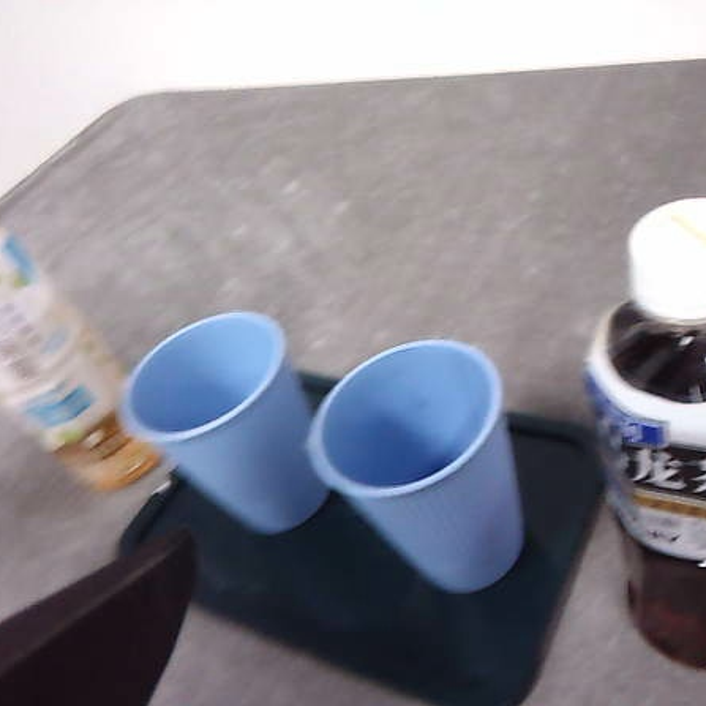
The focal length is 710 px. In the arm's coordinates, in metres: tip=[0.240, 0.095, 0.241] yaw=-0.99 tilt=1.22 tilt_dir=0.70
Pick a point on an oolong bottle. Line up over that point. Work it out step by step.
Oolong bottle: pixel (700, 427)
Spot straight below the gripper: below the image
Offset right in the image ~ 0.051 m
Offset up in the image ~ 0.065 m
Image right, in the arm's axes = (cos(yaw), sin(yaw)) = (cos(-0.99), sin(-0.99)) = (0.549, -0.836)
Image up, in the arm's axes = (-sin(yaw), cos(yaw)) = (0.836, 0.549)
Move = offset right * image right + offset up * image up = 0.051 * (0.549, -0.836) + 0.065 * (0.836, 0.549) = (0.082, -0.007) m
Goal = tip + move = (0.240, 0.095) + (0.082, -0.007) = (0.322, 0.088) m
Length of the move = sqrt(0.082**2 + (-0.007)**2) = 0.082 m
Lined up to begin with (within 0.02 m)? 0.082 >= 0.02, so no
